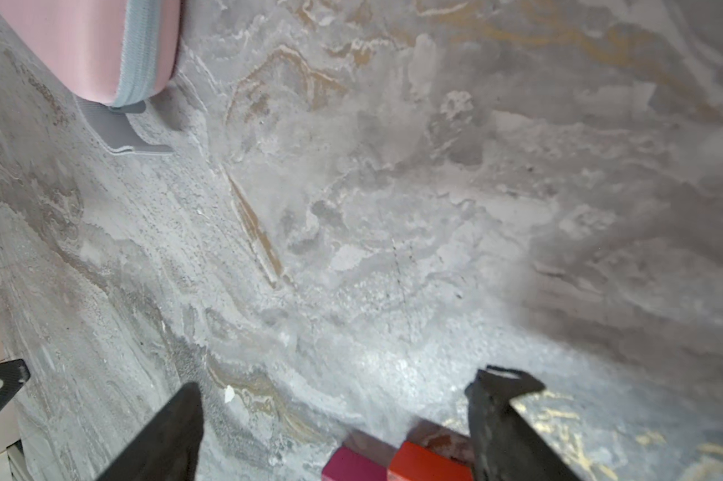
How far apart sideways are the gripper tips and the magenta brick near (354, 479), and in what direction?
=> Right 6 millimetres
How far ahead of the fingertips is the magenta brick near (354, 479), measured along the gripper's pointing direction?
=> Roughly 23 millimetres
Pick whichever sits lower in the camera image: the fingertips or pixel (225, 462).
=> Pixel (225, 462)
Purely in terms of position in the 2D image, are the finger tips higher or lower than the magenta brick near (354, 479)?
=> Higher
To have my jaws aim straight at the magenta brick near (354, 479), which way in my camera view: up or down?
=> Down
